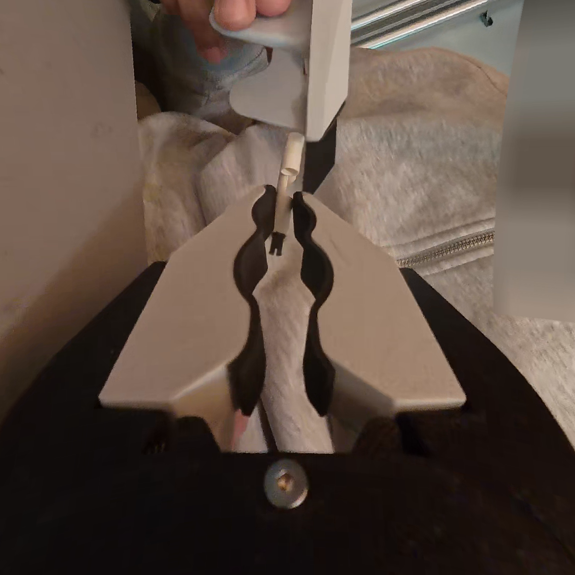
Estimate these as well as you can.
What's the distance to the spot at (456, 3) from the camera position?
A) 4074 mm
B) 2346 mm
B
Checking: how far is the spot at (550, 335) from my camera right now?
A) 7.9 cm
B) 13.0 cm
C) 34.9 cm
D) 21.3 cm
D
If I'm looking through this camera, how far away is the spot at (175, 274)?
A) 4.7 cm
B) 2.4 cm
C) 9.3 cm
C
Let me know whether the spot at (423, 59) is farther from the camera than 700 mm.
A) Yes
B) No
B
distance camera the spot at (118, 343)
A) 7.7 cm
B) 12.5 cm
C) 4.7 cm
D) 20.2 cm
A
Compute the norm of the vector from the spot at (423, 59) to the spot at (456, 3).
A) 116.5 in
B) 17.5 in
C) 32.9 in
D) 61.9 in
A
